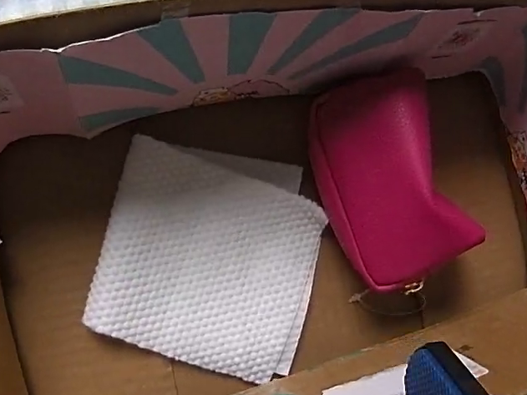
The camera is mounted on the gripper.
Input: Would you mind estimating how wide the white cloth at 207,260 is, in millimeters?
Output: Somewhere near 105 mm.
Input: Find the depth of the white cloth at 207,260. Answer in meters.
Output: It's 0.252 m away.
